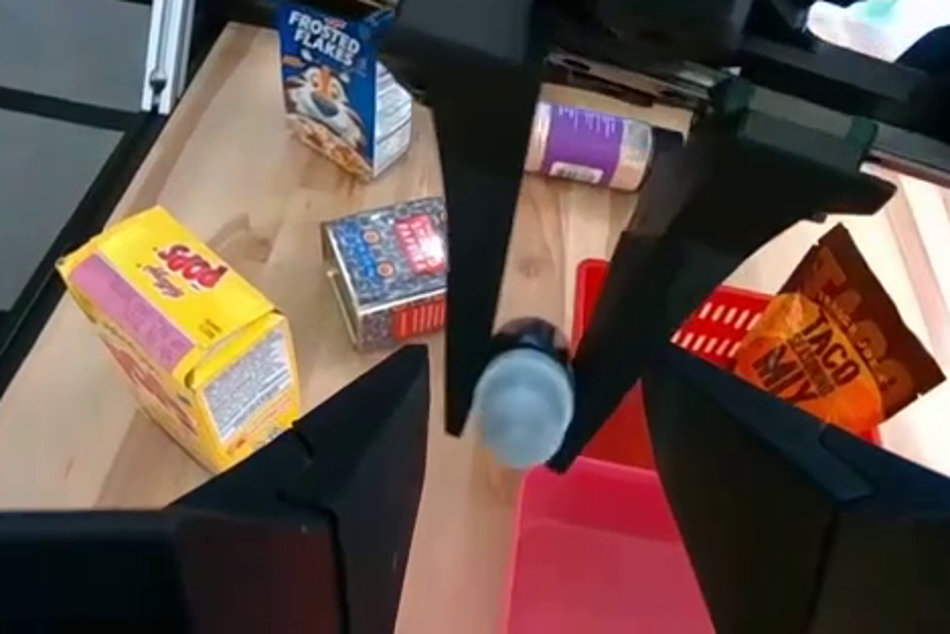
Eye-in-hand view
> Would lining up on the purple jar located at (584, 138) mean heading right?
yep
> Where do I need to move, side to side and up and down, to be pointing at the grey cap located at (523, 398), in cm? Use a full sentence.
In the wrist camera view, aligning the jaws with the grey cap located at (523, 398) takes a move of 0.5 centimeters left and 0.4 centimeters down.
> Lateral shift needed to align the end effector with the taco packet located at (837, 361), in cm? Use a full sentence.
The off-center distance of the taco packet located at (837, 361) from the gripper centerline is 15.0 centimeters right.
